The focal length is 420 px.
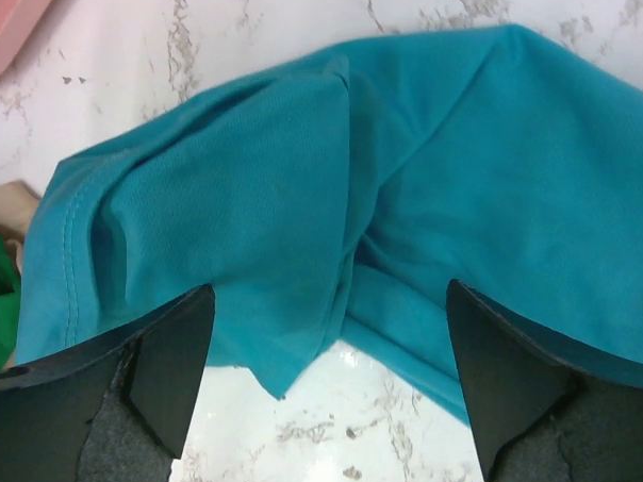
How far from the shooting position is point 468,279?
194 millimetres

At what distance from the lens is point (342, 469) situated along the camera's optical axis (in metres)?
0.242

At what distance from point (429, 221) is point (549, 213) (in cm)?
5.2

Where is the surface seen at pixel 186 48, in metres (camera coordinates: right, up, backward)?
(-0.078, 0.112, -0.243)

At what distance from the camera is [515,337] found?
0.302ft

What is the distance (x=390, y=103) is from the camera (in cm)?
18.8

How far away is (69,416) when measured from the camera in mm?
69

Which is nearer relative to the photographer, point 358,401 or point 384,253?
point 384,253

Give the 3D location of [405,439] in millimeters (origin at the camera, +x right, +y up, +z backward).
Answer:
(46, -109, -225)

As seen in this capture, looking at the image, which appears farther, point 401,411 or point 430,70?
point 401,411

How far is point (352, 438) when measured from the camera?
236 mm

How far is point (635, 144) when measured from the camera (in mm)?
161

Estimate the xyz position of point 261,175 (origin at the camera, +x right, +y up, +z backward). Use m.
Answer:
(-0.023, 0.025, -0.158)

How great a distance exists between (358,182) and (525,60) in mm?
87

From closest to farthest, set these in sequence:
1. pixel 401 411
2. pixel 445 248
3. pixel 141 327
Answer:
pixel 141 327 < pixel 445 248 < pixel 401 411

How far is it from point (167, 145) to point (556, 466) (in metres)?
0.146

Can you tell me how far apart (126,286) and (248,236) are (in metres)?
0.046

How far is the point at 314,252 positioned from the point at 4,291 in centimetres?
21.6

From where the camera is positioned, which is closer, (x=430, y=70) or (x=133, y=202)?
(x=133, y=202)

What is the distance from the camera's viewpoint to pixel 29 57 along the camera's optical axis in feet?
0.938

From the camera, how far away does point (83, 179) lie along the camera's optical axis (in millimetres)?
151

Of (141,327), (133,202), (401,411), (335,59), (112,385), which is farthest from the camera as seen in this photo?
(401,411)

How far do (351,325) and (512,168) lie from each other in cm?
10.4
